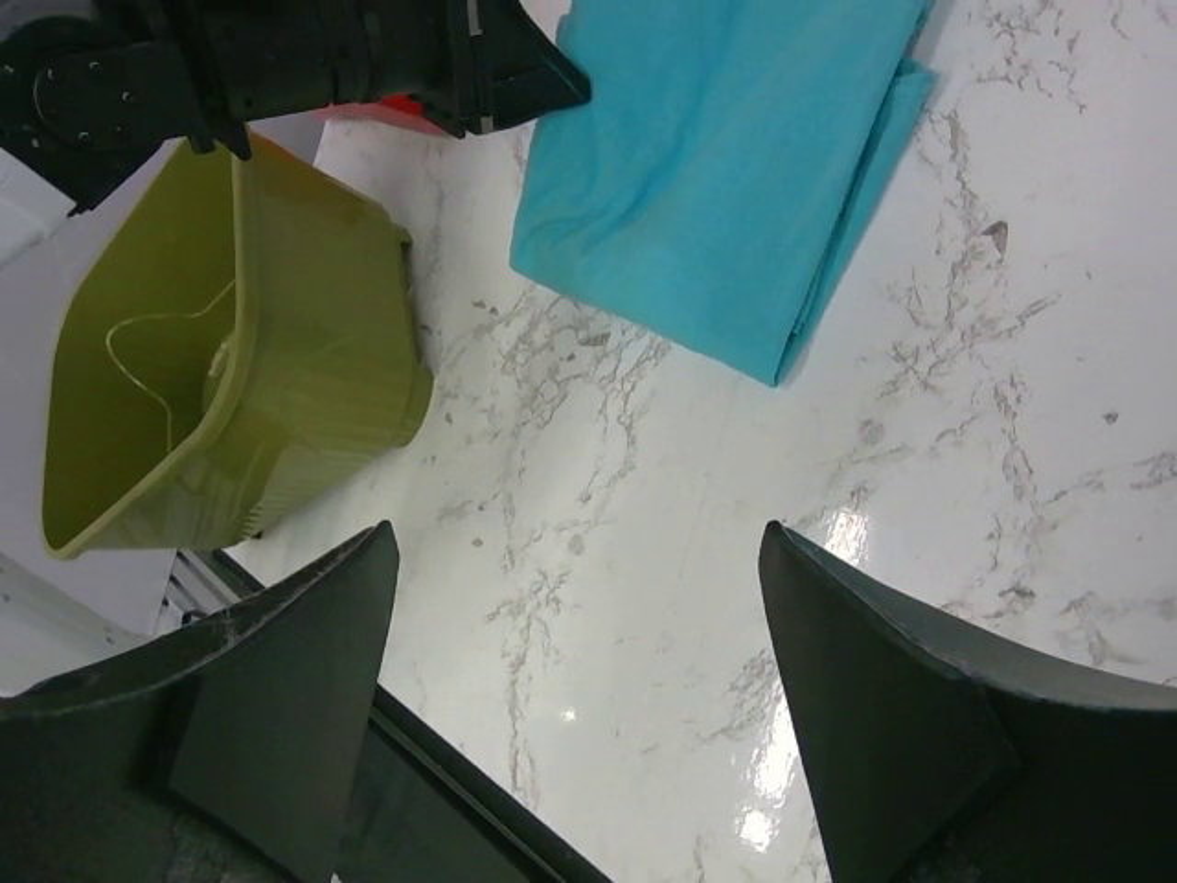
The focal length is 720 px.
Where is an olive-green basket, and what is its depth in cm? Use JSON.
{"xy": [239, 363], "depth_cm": 43.9}
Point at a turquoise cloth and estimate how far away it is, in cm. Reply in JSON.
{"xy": [701, 201], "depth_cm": 40.9}
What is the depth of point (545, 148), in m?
0.436
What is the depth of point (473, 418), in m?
0.545
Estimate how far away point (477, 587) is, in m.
0.513
